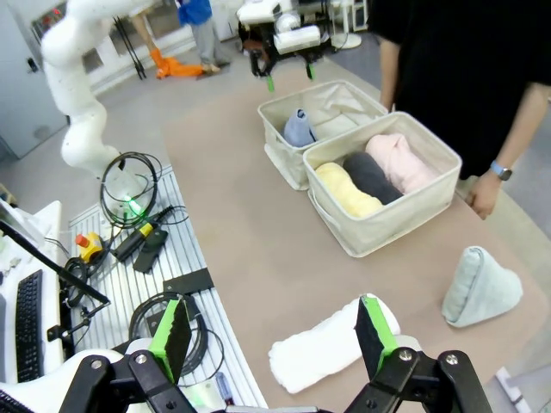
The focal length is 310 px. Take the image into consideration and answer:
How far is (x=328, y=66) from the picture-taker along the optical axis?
2.731m

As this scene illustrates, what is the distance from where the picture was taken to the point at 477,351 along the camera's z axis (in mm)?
458

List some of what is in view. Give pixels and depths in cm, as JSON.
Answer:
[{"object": "control box", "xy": [142, 240], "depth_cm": 94.3}, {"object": "white roll", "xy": [331, 343], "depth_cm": 47.1}]

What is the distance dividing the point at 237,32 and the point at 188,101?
148.7 centimetres

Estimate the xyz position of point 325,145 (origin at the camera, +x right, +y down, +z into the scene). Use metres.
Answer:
(0.107, -0.148, 0.664)

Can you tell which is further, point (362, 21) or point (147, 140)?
point (362, 21)

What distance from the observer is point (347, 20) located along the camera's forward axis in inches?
111.20

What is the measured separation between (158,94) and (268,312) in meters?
3.172

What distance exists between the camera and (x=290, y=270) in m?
0.643

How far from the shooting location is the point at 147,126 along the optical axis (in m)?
2.742

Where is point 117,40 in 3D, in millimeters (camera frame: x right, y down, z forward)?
(-2037, -2219, 3210)

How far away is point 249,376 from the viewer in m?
0.652

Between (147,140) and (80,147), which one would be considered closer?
(80,147)

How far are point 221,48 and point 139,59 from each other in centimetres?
116.7

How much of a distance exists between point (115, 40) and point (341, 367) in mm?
4276

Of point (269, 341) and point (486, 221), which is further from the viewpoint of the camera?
point (486, 221)

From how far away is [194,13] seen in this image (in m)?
2.395

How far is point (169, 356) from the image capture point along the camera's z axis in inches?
4.09
